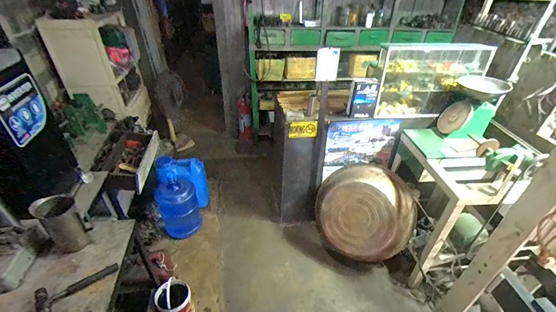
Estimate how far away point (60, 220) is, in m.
0.996
